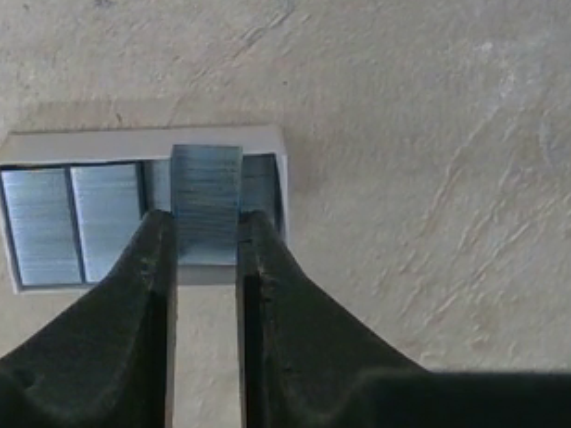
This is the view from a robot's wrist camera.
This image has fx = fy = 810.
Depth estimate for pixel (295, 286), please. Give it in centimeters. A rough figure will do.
I'd estimate 11 centimeters.
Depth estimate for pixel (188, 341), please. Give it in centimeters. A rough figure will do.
I'd estimate 19 centimeters.
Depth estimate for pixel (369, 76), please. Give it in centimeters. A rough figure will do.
I'd estimate 16 centimeters.
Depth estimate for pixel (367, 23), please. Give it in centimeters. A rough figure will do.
I'd estimate 15 centimeters.
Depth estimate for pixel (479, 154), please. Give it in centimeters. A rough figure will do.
I'd estimate 17 centimeters.
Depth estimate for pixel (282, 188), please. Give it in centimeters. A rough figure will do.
I'd estimate 15 centimeters.
